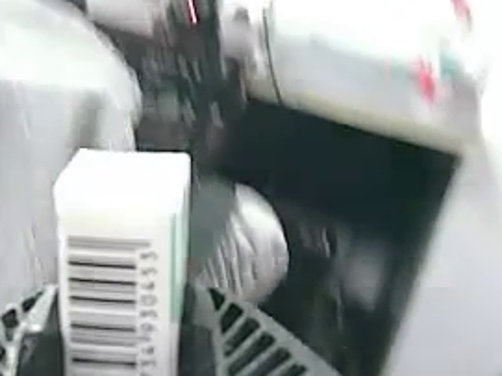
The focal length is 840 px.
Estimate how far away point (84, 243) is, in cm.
12.2
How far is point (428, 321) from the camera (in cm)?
169.6
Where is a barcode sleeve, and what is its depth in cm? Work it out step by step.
Location: (125, 345)
Opposite edges: (63, 361), (176, 364)
Size in pixels = √((176 - 63)² + (364 - 361)²) = 113 px
Physical size ≈ 1.7 cm
Depth = focal length · physical size / size in pixels = 840 · 1.7 / 113 = 12.6 cm
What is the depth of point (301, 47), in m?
1.48
